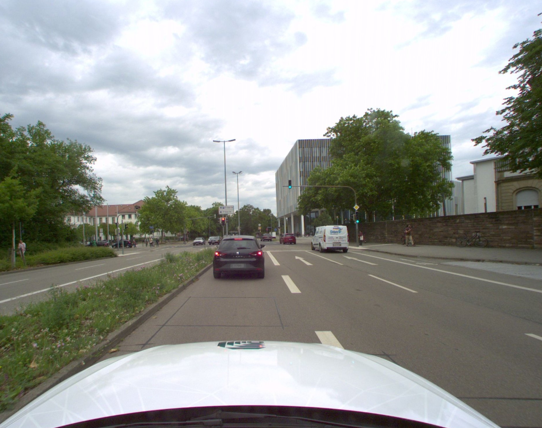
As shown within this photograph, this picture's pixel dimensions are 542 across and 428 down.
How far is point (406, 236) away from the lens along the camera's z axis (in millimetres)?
24225

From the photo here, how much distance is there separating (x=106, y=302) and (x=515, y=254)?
58.9ft

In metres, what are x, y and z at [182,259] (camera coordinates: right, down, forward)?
(-4.48, 2.24, 13.60)

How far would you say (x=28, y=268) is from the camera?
47.0ft

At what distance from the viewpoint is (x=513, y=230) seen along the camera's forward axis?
18600 mm

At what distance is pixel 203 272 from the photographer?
34.1ft

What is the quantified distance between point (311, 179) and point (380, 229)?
29.8 feet

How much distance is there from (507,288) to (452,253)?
31.0ft

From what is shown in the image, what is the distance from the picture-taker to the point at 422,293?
7347mm

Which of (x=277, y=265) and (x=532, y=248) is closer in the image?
(x=277, y=265)

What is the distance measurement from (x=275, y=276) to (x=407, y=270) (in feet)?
17.7

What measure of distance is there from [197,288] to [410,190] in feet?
116

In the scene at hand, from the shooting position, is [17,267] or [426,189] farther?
[426,189]

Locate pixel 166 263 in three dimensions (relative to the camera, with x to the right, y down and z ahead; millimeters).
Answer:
(-4059, 1894, 10399)

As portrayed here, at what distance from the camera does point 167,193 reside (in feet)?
202

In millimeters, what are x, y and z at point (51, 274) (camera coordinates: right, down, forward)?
(-10397, 2805, 11995)

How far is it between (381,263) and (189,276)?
9.39 m

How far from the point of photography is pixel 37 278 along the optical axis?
10686 mm

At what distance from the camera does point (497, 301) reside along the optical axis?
662 centimetres

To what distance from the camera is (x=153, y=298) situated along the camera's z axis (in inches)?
221

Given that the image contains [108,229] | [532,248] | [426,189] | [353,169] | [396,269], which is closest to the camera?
[396,269]

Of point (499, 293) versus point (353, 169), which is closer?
point (499, 293)

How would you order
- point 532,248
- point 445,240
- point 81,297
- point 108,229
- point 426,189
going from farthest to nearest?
point 108,229 → point 426,189 → point 445,240 → point 532,248 → point 81,297
